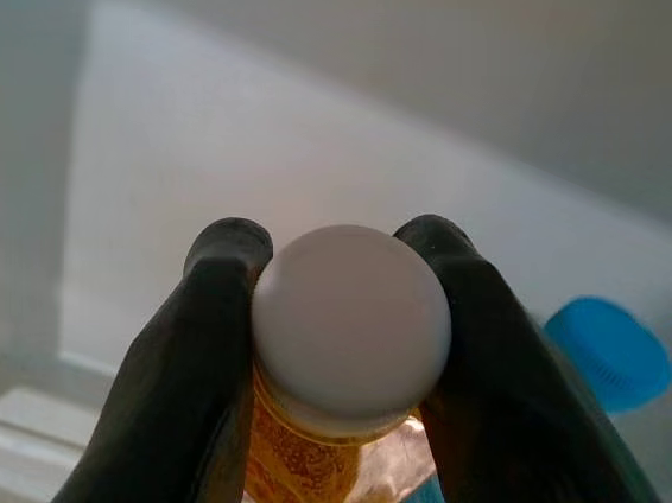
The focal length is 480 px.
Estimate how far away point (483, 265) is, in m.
0.075
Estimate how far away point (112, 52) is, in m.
0.148
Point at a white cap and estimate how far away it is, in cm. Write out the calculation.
Pixel: (352, 316)
Endpoints: (337, 226), (367, 435)
Size in pixels = √((367 − 337)² + (435 − 226)²) = 211 px
Physical size ≈ 3.1 cm
Depth = focal length × physical size ÷ size in pixels = 480 × 3.1 ÷ 211 = 7.1 cm
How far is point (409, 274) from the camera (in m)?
0.071
